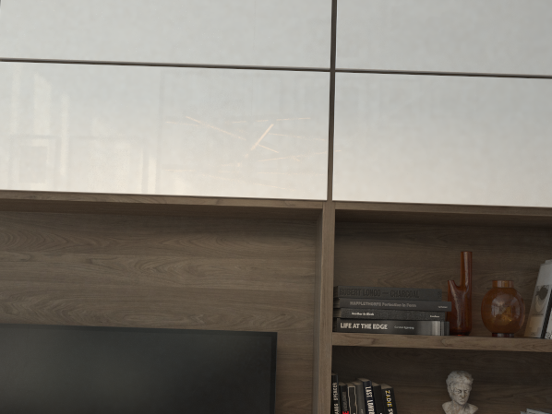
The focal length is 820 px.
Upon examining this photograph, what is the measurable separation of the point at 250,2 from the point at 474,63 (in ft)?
2.25

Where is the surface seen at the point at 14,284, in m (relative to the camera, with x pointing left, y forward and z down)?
(0.86, 2.66, 0.25)

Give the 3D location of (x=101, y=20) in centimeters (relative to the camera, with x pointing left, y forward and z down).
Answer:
(52, 244, -55)

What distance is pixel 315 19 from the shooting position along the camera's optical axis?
2447mm

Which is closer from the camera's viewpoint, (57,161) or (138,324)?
(57,161)

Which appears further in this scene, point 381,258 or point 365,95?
point 381,258

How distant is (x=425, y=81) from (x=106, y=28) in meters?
0.95

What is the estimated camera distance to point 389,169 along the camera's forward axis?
239 centimetres

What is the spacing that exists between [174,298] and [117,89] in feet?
2.30

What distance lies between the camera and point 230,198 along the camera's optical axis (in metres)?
2.39

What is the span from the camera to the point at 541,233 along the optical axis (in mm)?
2705

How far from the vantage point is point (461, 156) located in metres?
2.40

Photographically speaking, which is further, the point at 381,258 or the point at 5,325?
the point at 381,258

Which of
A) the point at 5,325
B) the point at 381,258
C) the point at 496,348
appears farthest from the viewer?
the point at 381,258

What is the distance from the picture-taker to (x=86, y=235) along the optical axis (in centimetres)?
268

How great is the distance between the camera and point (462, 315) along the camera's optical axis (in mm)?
2536

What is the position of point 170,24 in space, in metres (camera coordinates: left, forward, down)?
(0.31, 2.44, -0.54)

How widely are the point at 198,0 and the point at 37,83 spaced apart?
0.54m

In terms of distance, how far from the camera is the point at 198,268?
105 inches

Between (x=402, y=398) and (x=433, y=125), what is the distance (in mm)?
886

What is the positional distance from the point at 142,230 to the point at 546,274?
1293 mm

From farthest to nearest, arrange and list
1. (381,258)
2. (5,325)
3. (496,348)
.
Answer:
1. (381,258)
2. (5,325)
3. (496,348)

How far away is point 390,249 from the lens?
2691 millimetres
